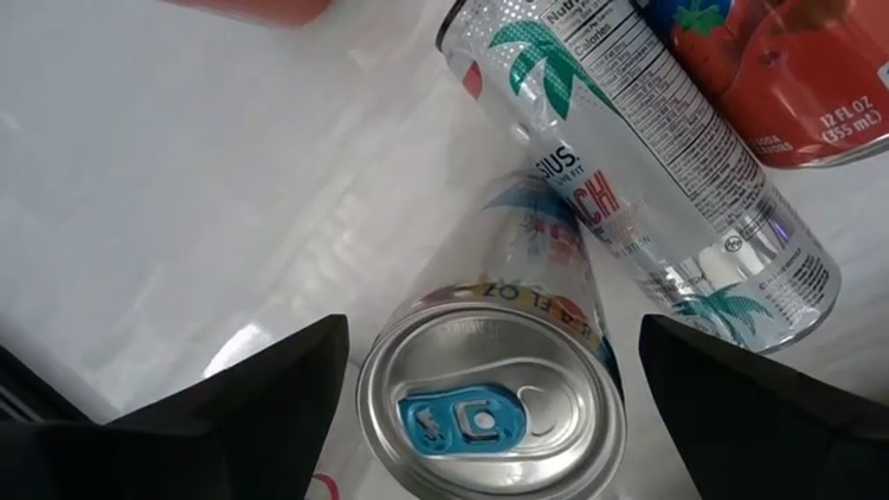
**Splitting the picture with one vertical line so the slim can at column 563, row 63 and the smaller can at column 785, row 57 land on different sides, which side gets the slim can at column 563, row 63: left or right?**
left

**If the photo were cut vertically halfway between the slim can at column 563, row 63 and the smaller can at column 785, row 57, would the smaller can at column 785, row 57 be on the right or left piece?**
right

